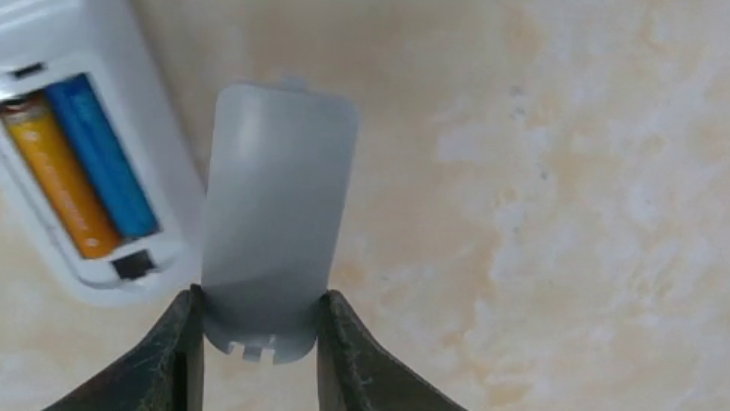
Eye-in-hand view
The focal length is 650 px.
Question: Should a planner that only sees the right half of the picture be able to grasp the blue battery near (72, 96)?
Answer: no

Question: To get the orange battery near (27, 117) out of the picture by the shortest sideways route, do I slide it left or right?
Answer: left

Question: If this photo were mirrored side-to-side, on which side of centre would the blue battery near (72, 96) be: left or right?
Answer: right

